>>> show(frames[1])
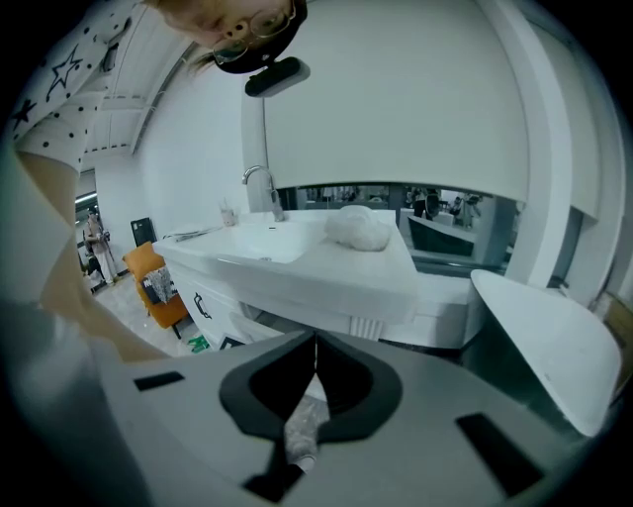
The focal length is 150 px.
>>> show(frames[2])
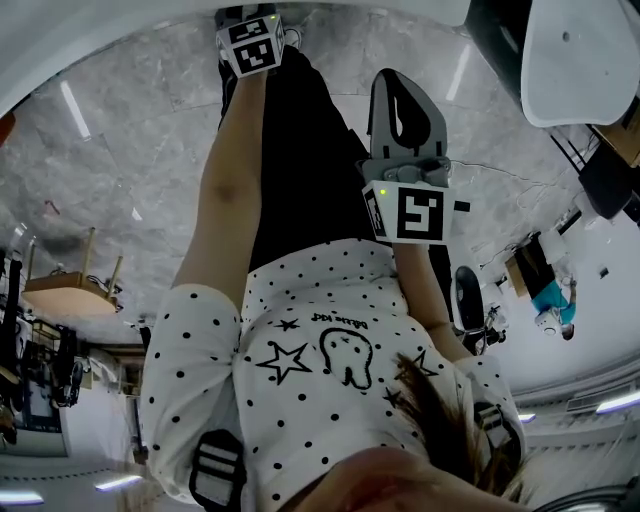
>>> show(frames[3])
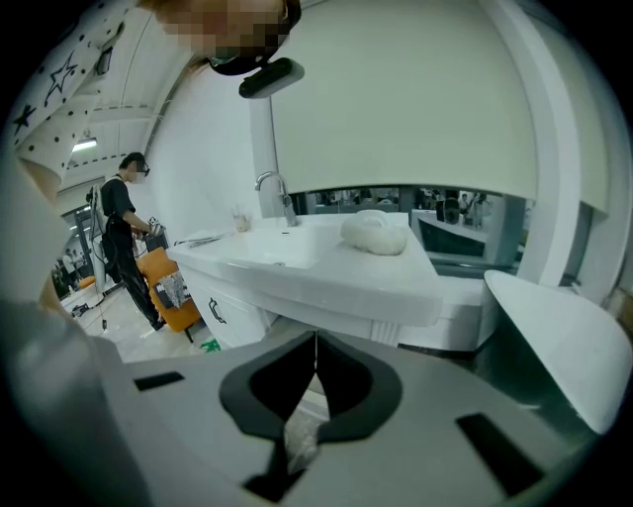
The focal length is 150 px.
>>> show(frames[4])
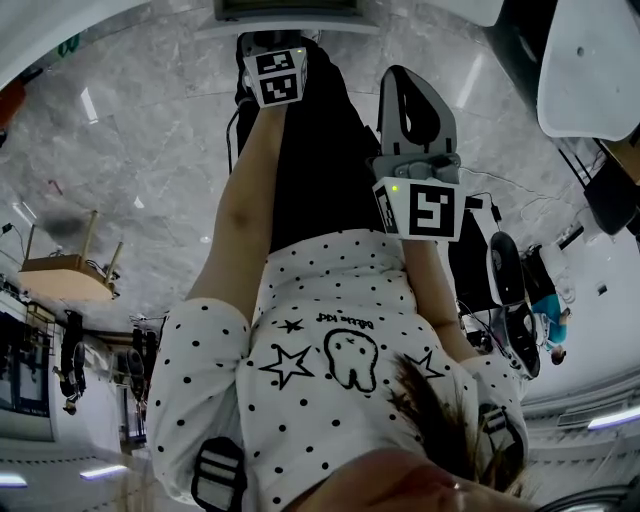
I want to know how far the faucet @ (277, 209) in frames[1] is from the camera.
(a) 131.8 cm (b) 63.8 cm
(b)
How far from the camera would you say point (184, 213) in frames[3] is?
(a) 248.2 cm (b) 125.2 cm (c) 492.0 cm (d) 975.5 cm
(b)
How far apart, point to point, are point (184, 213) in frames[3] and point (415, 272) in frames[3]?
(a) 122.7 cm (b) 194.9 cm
(b)
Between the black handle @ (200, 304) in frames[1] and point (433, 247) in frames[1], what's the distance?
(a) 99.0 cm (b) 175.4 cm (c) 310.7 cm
(b)
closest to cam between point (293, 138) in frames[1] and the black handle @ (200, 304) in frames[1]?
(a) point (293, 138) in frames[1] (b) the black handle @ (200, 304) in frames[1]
(b)
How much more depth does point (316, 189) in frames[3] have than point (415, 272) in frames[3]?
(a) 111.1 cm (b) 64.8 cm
(b)
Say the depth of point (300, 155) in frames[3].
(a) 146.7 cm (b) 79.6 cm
(b)
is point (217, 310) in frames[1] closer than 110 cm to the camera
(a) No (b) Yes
(b)
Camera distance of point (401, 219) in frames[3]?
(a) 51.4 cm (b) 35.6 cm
(a)
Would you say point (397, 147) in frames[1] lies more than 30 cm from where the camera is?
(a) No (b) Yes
(b)
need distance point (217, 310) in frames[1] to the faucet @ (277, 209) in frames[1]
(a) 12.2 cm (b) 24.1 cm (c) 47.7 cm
(c)
